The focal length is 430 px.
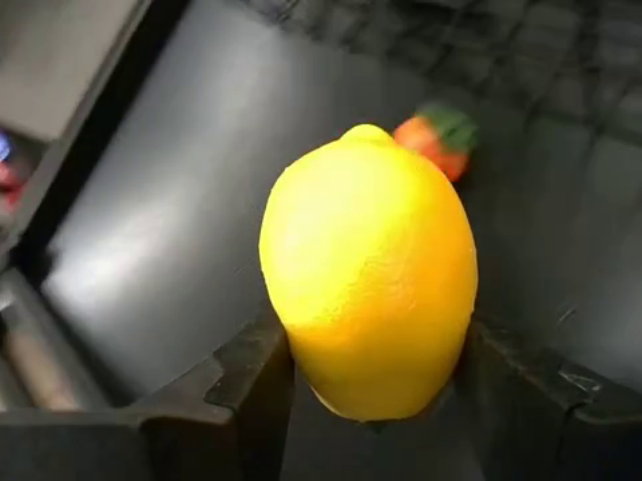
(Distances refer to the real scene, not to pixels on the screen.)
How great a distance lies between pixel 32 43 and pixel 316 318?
109.26 inches

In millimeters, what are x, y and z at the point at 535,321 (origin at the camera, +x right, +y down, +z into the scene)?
(89, 34, 176)

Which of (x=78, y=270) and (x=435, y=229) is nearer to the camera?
(x=435, y=229)

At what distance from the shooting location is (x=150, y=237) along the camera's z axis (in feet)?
0.968

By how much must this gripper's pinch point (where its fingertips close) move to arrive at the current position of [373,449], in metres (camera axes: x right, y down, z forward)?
(0.011, 0.076, 0.087)

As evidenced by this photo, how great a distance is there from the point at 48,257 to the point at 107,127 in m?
0.112

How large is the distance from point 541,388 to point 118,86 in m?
0.360

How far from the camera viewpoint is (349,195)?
0.278 feet

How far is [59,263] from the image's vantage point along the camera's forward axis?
0.337 metres

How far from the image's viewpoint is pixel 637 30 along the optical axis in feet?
0.591

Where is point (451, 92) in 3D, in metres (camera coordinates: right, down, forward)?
(0.065, -0.074, 0.214)

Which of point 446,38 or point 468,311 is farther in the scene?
point 446,38

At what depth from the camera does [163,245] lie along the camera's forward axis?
28.7cm

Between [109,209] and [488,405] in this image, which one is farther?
[109,209]

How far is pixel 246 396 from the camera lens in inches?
2.46

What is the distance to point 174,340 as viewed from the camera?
0.266 meters

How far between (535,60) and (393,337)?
0.580 ft

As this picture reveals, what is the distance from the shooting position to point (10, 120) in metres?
2.156

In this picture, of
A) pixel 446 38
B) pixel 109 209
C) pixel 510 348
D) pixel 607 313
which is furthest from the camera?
pixel 109 209

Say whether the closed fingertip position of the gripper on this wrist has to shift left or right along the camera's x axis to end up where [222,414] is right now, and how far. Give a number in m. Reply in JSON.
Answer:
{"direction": "left", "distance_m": 0.026}

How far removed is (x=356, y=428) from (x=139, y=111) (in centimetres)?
27.1

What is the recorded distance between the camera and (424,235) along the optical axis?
84mm

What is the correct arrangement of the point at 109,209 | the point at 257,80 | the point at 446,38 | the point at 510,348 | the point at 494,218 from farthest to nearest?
1. the point at 109,209
2. the point at 257,80
3. the point at 446,38
4. the point at 494,218
5. the point at 510,348

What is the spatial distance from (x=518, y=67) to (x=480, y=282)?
4.07 inches

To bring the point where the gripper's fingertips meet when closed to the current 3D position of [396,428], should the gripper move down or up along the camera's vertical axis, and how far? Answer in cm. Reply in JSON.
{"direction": "down", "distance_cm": 6.5}

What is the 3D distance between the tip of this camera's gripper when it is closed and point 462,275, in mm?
28

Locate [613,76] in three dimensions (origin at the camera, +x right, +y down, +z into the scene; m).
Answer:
(0.126, -0.070, 0.181)
